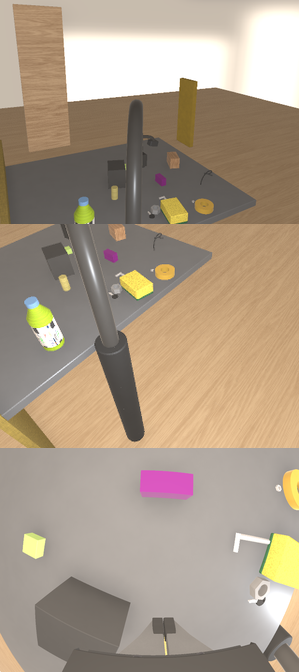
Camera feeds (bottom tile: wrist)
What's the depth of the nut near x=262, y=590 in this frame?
192 mm.

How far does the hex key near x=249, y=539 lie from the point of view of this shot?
173 mm.

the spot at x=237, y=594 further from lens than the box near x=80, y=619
Yes.

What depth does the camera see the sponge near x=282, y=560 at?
146 mm.

